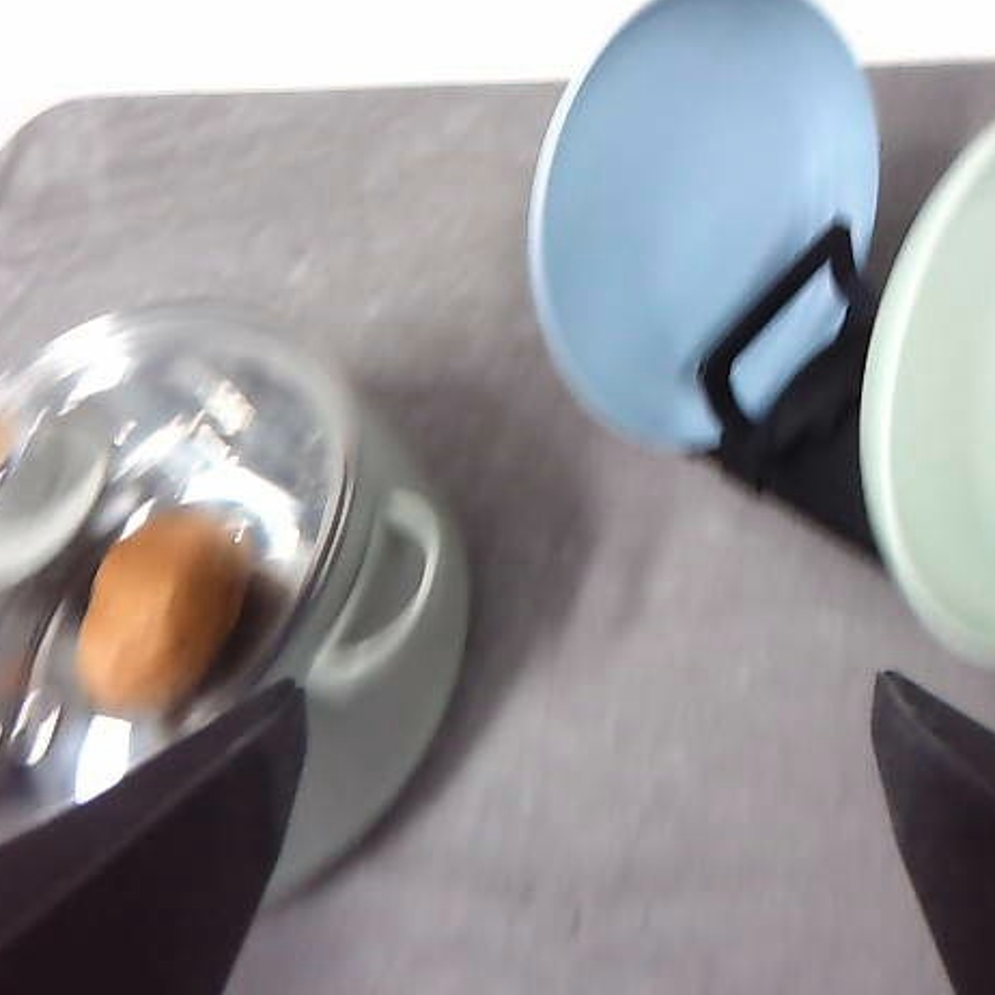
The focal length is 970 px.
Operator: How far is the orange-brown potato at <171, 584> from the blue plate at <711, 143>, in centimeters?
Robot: Around 30.8cm.
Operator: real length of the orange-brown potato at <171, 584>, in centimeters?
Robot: About 8.9cm, I think.
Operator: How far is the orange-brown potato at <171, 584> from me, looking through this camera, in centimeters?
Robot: Estimated at 42.1cm.
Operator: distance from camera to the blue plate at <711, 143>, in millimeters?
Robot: I'd say 441mm.
